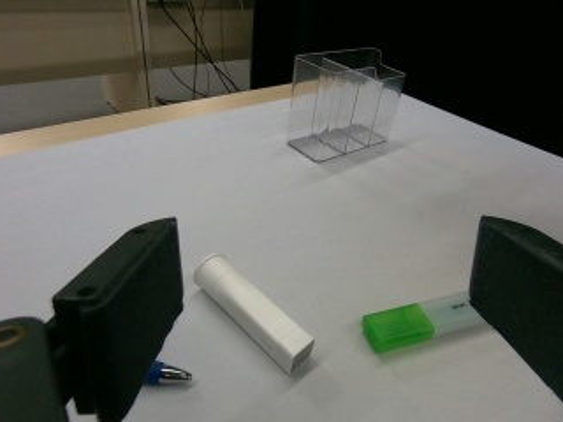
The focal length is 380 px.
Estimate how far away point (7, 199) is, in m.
0.317
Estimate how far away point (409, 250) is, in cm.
32.2
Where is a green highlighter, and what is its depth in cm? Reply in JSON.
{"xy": [417, 320], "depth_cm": 24.3}
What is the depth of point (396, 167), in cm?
43.9
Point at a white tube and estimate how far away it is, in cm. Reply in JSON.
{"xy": [254, 312], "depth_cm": 22.7}
